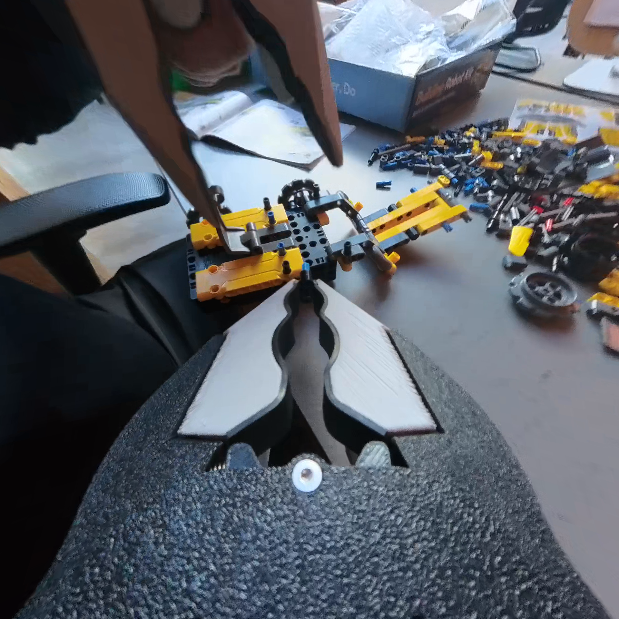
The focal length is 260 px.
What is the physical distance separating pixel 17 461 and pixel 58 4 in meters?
0.185

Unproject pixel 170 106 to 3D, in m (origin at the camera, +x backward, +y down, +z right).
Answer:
(-0.111, -0.087, -0.060)

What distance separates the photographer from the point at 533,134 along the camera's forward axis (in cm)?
32.8

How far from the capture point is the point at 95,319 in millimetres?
220

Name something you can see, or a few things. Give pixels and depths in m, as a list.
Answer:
- half-built yellow-and-black model (301,238): 0.194 m
- small blue-tipped pin (305,268): 0.151 m

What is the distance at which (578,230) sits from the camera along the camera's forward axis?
0.216m

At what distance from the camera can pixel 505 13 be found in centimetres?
31.2

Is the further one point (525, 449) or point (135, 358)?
point (135, 358)

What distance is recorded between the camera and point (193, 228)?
7.67 inches

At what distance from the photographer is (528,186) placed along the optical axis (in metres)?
0.254

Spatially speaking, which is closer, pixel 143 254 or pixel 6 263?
pixel 6 263

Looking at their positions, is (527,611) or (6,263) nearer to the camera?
(527,611)

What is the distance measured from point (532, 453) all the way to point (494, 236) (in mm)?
172

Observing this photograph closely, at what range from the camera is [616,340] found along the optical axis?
0.162 metres

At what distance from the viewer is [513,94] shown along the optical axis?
15.95 inches

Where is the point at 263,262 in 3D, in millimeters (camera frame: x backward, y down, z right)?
(-176, -32, -31)

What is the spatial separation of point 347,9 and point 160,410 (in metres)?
0.583

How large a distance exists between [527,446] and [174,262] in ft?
1.225
